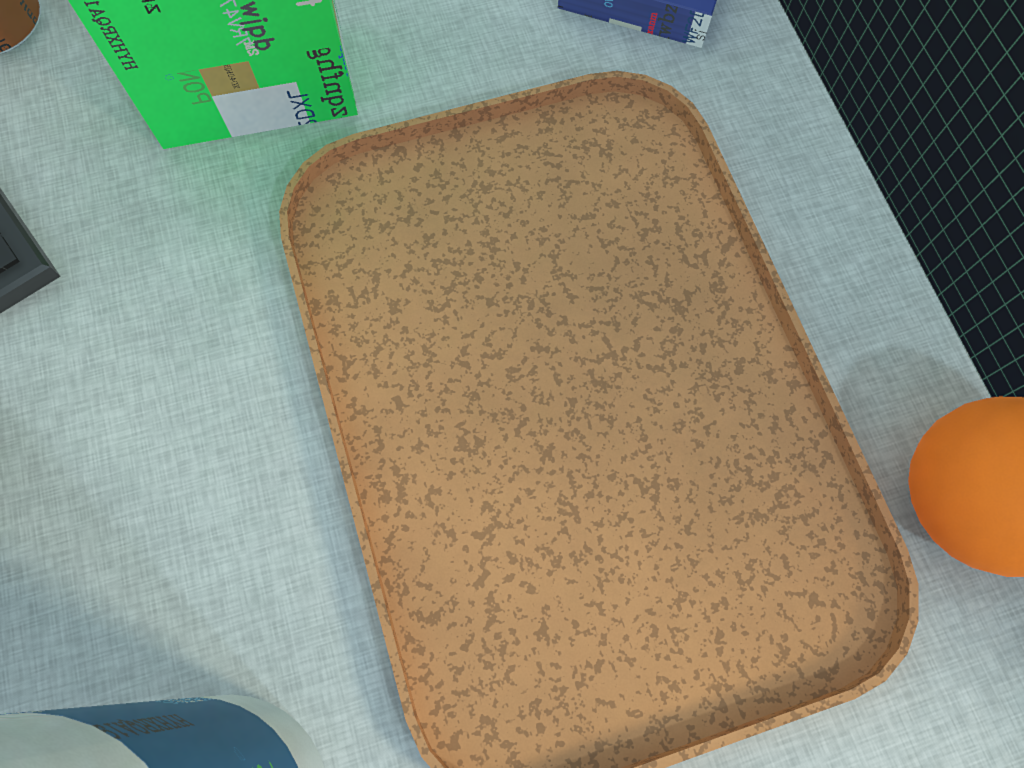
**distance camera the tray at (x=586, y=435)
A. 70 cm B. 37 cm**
B.

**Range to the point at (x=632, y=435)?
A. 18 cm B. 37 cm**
B.

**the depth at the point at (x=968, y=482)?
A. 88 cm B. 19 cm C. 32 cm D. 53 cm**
C.

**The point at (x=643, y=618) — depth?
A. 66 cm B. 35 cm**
B.

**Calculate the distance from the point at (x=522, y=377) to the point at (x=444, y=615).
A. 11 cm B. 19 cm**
A.

